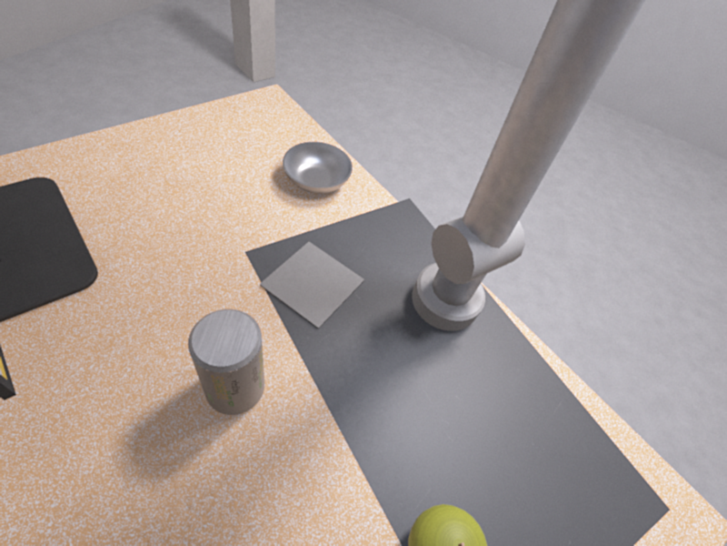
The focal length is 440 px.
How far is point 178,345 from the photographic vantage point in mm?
520

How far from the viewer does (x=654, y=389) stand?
1.496 m

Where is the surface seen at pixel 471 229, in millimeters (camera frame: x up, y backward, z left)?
(47, -474, -117)

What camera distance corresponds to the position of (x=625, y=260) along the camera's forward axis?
6.072ft

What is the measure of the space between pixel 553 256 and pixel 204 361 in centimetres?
169.6

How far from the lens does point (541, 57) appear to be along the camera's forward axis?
337 mm

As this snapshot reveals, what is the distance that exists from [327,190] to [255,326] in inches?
12.57

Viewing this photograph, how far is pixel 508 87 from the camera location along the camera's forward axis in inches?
101.21

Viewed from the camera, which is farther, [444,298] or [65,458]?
[444,298]

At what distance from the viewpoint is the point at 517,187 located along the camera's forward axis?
41.4 centimetres

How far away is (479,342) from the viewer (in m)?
0.587

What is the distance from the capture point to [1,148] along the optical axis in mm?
1683

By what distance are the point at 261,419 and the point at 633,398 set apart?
143.4cm

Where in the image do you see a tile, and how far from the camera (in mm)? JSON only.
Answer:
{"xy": [313, 284], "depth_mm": 597}

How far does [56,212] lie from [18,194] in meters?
0.065

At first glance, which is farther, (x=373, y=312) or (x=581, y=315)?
(x=581, y=315)

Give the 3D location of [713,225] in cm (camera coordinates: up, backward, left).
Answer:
(22.8, -209.1, -167.7)

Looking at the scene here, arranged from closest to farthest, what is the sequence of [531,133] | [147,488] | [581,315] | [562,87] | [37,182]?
[562,87]
[531,133]
[147,488]
[37,182]
[581,315]

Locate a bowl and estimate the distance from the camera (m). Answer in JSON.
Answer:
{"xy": [317, 166], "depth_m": 0.740}

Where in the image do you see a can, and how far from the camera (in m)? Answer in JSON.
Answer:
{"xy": [228, 359], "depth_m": 0.392}
